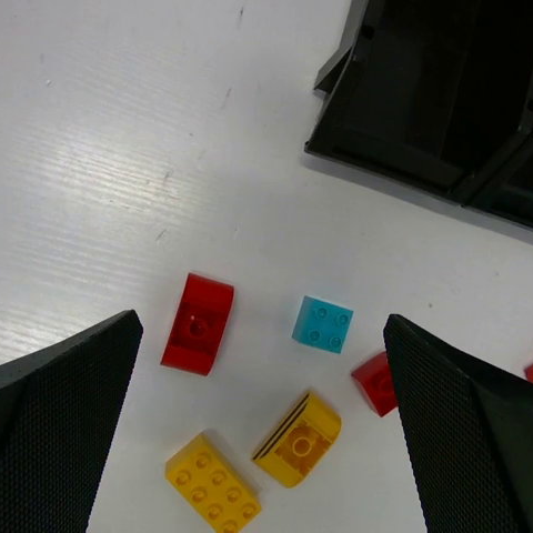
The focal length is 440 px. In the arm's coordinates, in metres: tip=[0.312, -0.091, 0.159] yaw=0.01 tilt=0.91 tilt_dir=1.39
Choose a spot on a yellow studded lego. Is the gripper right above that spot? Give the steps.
Yellow studded lego: at (198, 471)
Spot straight below the gripper: (220, 298)
Gap right in the image ≈ -0.013 m
Gap up in the image ≈ -0.111 m
Image right, in the arm's axes = (cos(yaw), sin(yaw)) = (cos(0.01), sin(0.01)) = (1.000, 0.010)
Image up, in the arm's axes = (-sin(yaw), cos(yaw)) = (-0.010, 1.000)
Move = gap right × image right + gap up × image up = -0.013 × (1.000, 0.010) + (-0.111) × (-0.010, 1.000) = (-0.012, -0.111) m
Goal = tip + move = (0.312, -0.091) + (-0.012, -0.111) = (0.300, -0.202) m
Length of the move = √((-0.012)² + (-0.111)²) = 0.112 m
Lined up (within 0.02 m)? 0.112 ≥ 0.02, so no
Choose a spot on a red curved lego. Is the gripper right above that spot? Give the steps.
Red curved lego: at (371, 376)
Spot straight below the gripper: (220, 298)
Gap right in the image ≈ 0.105 m
Gap up in the image ≈ -0.055 m
Image right, in the arm's axes = (cos(yaw), sin(yaw)) = (cos(0.01), sin(0.01)) = (1.000, 0.010)
Image up, in the arm's axes = (-sin(yaw), cos(yaw)) = (-0.010, 1.000)
Move = gap right × image right + gap up × image up = 0.105 × (1.000, 0.010) + (-0.055) × (-0.010, 1.000) = (0.106, -0.054) m
Goal = tip + move = (0.312, -0.091) + (0.106, -0.054) = (0.418, -0.145) m
Length of the move = √(0.106² + (-0.054)²) = 0.119 m
Lined up (within 0.02 m)? 0.119 ≥ 0.02, so no
